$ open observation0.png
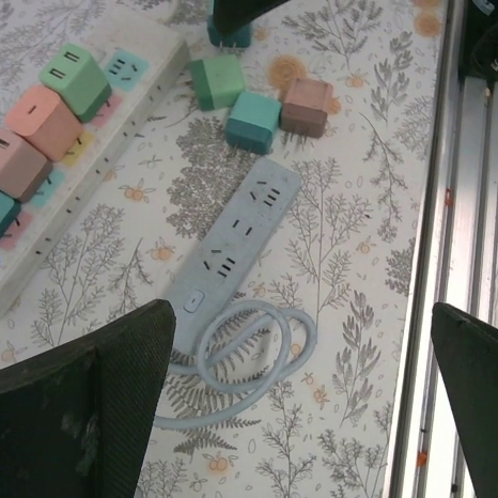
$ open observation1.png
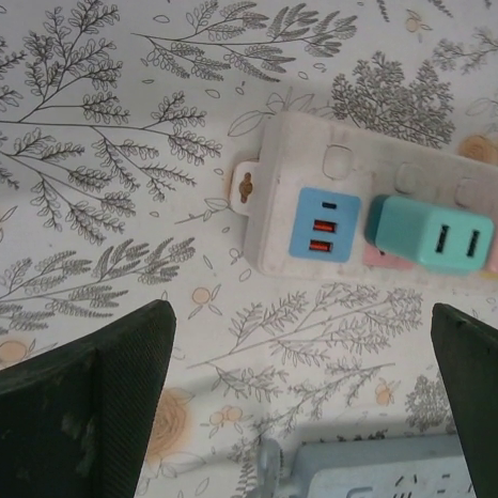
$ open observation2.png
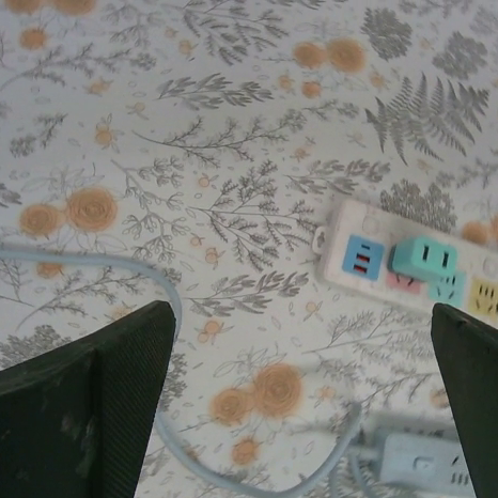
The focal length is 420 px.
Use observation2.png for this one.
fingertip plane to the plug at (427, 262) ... 13 cm
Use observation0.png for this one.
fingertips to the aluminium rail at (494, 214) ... 31 cm
